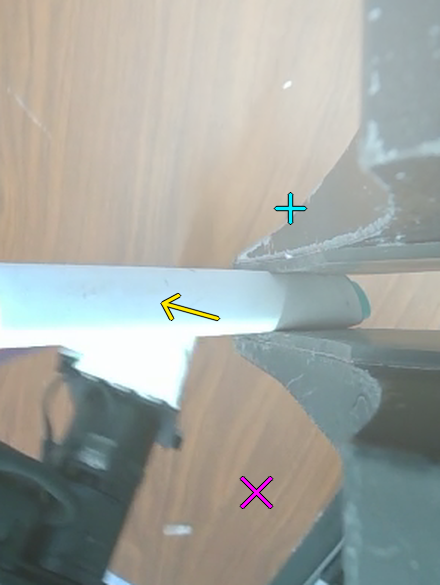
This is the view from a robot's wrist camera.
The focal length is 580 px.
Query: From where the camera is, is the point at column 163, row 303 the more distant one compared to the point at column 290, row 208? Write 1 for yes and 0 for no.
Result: 0
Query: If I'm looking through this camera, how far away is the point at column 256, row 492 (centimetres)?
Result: 55.4 centimetres.
